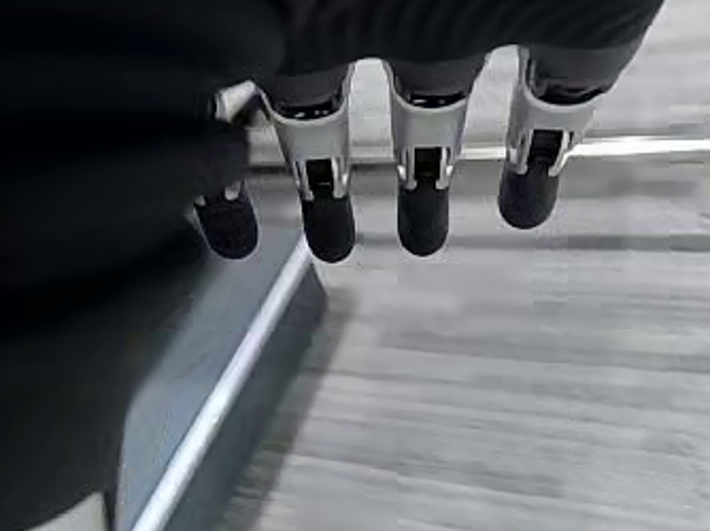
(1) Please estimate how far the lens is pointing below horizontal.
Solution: 40°.
